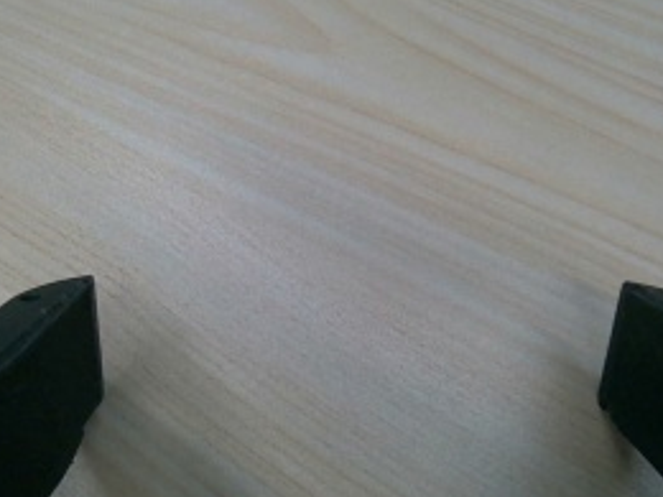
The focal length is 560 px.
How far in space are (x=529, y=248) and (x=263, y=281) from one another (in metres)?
0.055

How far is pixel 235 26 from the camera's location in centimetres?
14.3

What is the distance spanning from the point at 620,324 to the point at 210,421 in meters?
0.068

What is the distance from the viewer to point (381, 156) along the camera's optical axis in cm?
12.7

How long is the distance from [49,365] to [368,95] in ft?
0.317

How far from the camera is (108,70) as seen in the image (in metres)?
0.133

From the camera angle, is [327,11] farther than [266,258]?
Yes

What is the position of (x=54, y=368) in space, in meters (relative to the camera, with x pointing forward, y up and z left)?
(0.066, -0.015, 0.034)

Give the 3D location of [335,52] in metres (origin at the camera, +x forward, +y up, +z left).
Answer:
(0.141, 0.049, -0.001)

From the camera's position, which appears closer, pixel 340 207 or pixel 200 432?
pixel 200 432

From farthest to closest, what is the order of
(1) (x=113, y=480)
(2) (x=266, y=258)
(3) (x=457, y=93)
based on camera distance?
(3) (x=457, y=93) > (2) (x=266, y=258) > (1) (x=113, y=480)

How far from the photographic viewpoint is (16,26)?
0.139 m

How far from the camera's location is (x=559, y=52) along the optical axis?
14.6cm

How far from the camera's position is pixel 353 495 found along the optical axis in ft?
0.305

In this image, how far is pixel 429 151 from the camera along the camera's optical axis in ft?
0.421

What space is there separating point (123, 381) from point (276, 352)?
2.9cm

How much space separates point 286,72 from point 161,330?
71 millimetres

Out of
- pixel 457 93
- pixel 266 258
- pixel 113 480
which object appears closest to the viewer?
pixel 113 480

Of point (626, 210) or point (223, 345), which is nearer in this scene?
point (223, 345)

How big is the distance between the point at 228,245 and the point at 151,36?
0.212 ft

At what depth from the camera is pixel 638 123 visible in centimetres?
13.6

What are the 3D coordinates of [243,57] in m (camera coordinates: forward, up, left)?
(0.138, 0.048, 0.022)

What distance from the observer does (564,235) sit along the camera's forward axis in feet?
0.395
